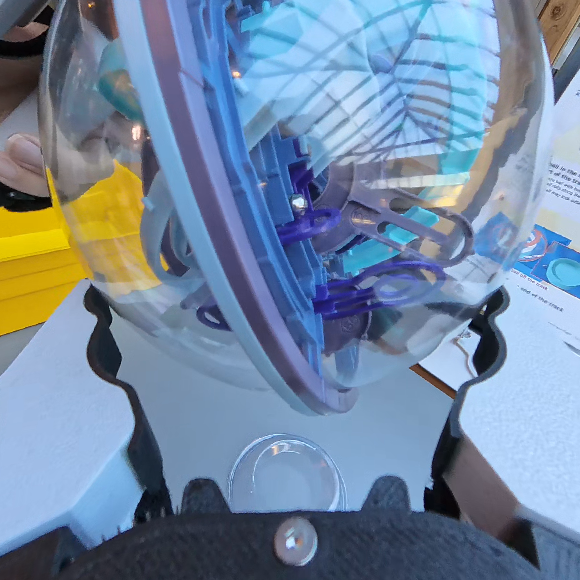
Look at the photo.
[request] Is the spot at (85, 24) more remote from the camera than the spot at (342, 430)?
(1) No
(2) Yes
[reply] 1
[request] Is the spot at (536, 456) more remote from the camera than the spot at (292, 504)?
(1) No
(2) Yes
[reply] 1
[request] Between the spot at (466, 20) and the spot at (231, 51), how far is it?
(1) 170 mm
(2) 53 mm
(3) 78 mm
(4) 115 mm
[reply] 2
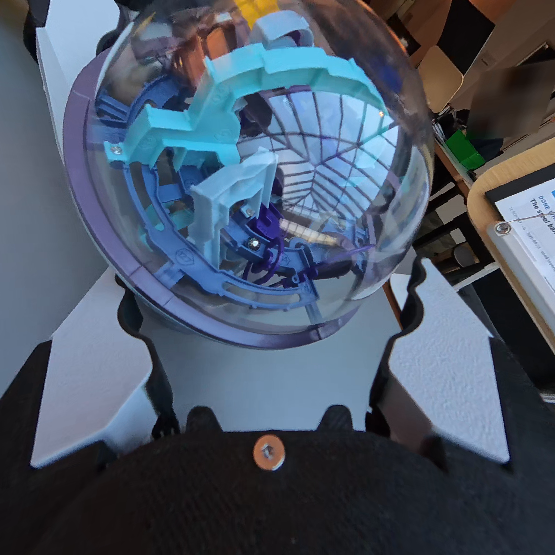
[request] Is the spot at (493, 423) more remote from the camera than the spot at (164, 289)?
(1) Yes
(2) No
[reply] 2
[request] Is the spot at (460, 379) more remote from the camera than the spot at (268, 484)?
(1) No
(2) Yes
[reply] 2
[request] Between the spot at (268, 484) and the spot at (264, 212), how far is it?
(1) 76 mm
(2) 414 mm
(3) 235 mm
(4) 133 mm
[reply] 1
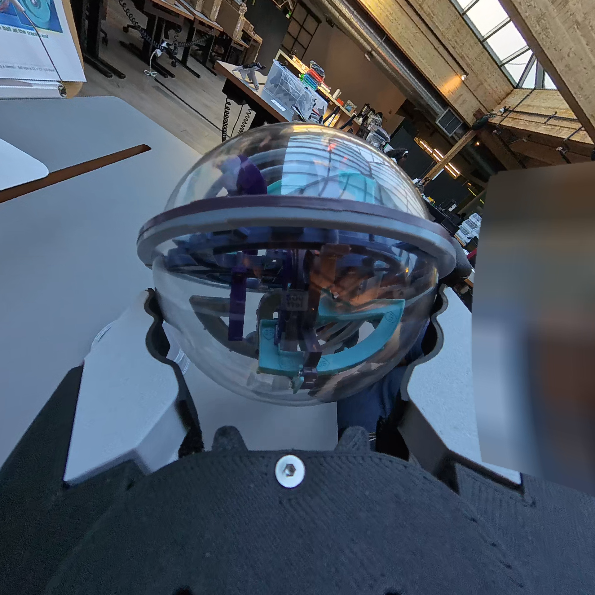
[request] Is the spot at (412, 372) more remote from the camera than the spot at (97, 97)?
(1) Yes
(2) No
[reply] 2
[request] Is the spot at (241, 387) more remote from the camera than the spot at (179, 44)?
(1) Yes
(2) No
[reply] 2
[request] Between the spot at (241, 387) and the spot at (253, 467), how far is it?
(1) 136 mm
(2) 36 mm
(3) 70 mm
[reply] 3
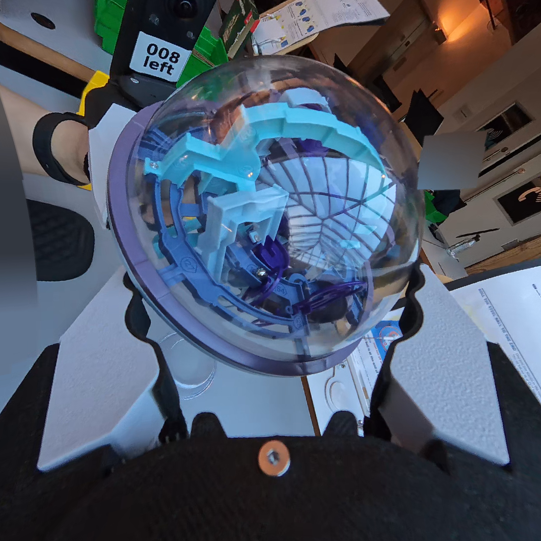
[request] Is the spot at (44, 24) more remote from the camera than the spot at (276, 1)?
(1) No
(2) Yes
[reply] 1
[request] Is the spot at (63, 124) more remote from the camera than the spot at (275, 61)?
(1) No
(2) Yes
[reply] 2
[request] Between the spot at (406, 233) and the spot at (44, 24), how far is it?
(1) 786 mm
(2) 2699 mm
(3) 1456 mm
[reply] 1
